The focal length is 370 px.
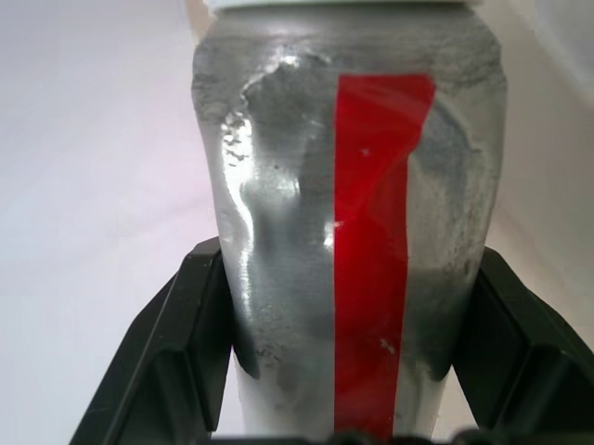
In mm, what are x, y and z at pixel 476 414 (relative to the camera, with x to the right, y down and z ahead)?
(35, 37, 70)

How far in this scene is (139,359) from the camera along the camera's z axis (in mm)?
58

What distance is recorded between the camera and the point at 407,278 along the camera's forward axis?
6.1 centimetres

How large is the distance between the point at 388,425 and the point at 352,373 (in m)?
0.017

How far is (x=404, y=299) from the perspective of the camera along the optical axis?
0.062 meters

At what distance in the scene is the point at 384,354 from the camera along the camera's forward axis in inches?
2.59

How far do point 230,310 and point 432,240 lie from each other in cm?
4.4

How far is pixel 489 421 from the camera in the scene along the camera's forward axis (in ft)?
0.220

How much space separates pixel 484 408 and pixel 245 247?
5.4 centimetres

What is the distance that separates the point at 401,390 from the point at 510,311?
0.025 meters

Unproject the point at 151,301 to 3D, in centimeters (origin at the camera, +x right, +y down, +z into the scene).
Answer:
(-2.7, 1.4, 6.7)

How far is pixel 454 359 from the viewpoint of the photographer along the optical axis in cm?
7.7

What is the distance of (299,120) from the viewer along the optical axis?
55mm

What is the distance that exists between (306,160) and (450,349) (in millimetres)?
49

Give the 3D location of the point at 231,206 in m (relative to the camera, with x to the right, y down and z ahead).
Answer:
(-0.011, -0.003, 0.062)

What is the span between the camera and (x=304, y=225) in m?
0.059

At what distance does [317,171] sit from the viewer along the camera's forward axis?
0.057 metres

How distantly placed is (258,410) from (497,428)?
0.047 meters
